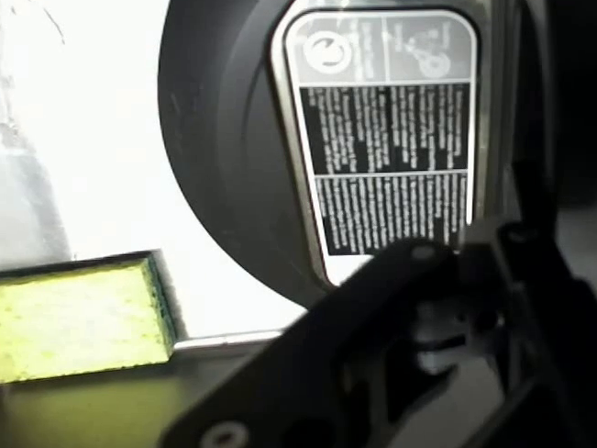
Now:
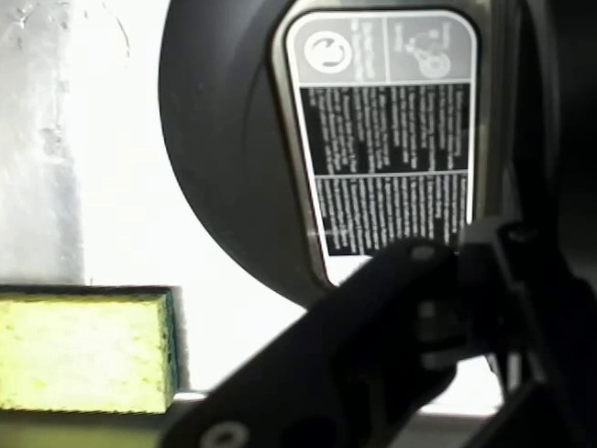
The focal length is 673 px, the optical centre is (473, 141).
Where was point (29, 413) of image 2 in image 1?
[45, 380]
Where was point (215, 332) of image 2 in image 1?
[200, 284]
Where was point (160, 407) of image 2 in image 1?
[163, 356]
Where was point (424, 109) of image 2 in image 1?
moved
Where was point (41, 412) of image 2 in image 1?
[55, 378]
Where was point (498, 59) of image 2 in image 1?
moved
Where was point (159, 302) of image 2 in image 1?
[142, 265]
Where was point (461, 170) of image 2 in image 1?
moved
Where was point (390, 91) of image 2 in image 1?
moved
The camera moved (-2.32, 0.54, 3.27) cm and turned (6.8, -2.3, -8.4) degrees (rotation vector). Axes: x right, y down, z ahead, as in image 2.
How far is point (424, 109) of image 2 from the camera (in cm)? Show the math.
Same point in image 1: it moved, so can't triangulate
Estimated depth ≈ 17.3 cm
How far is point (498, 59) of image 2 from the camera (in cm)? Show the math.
Same point in image 1: it moved, so can't triangulate
Estimated depth ≈ 16.3 cm
